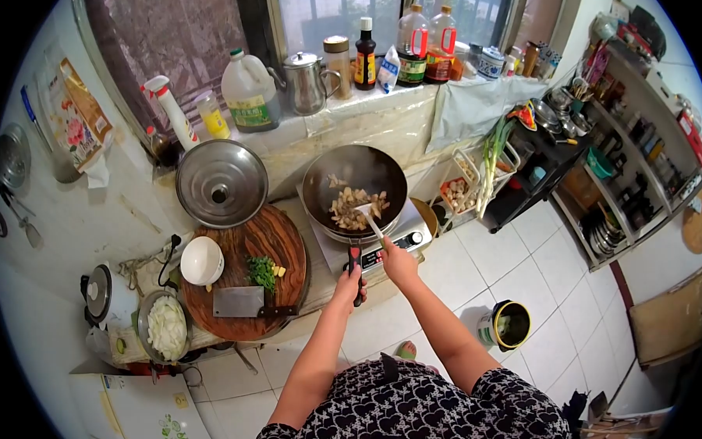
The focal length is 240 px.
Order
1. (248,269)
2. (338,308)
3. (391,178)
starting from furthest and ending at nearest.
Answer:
(391,178) → (248,269) → (338,308)

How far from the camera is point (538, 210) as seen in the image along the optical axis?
4.966ft

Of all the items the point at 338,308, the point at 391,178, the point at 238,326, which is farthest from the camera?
the point at 391,178

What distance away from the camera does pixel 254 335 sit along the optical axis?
601mm

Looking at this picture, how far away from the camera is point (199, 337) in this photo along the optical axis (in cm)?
63.5

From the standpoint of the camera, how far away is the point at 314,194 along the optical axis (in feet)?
2.36

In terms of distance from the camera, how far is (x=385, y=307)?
1.30 metres

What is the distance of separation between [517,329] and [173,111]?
1.81 meters

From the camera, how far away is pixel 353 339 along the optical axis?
1226 millimetres

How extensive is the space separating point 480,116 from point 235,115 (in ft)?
3.30

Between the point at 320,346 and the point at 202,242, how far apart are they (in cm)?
53.9

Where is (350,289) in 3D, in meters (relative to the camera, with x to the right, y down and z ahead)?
(-0.002, 0.155, 0.517)

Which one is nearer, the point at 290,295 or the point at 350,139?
the point at 290,295

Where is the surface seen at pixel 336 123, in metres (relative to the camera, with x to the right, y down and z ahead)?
(-0.046, -0.294, 0.695)

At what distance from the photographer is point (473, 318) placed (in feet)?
4.07

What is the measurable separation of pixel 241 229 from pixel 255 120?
36.4cm

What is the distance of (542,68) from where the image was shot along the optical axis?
0.76m

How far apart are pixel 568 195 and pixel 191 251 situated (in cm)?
246.4

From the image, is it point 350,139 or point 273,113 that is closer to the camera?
point 273,113

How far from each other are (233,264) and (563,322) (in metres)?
2.03

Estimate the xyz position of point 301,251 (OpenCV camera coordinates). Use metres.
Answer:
(-0.148, 0.095, 0.713)

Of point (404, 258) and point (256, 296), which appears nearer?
point (404, 258)

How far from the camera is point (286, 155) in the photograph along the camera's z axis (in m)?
0.73
